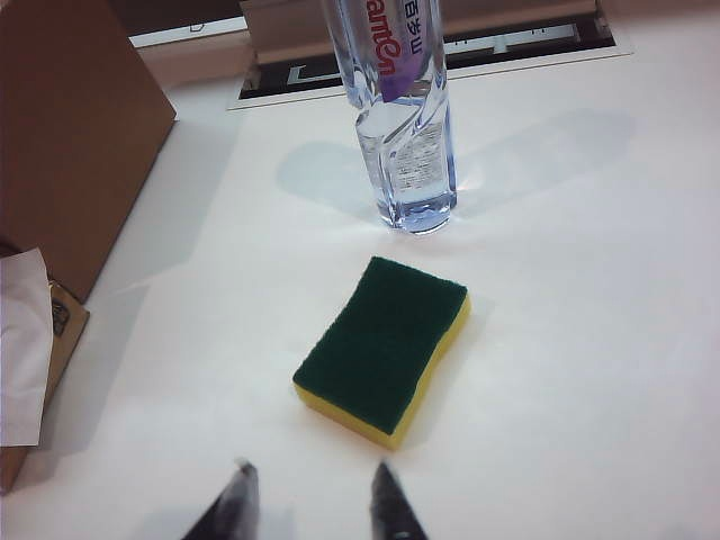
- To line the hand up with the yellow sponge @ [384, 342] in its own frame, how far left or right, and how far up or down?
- 16 mm to the right; 117 mm down.
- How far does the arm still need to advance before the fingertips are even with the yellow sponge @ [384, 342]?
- 177 mm.
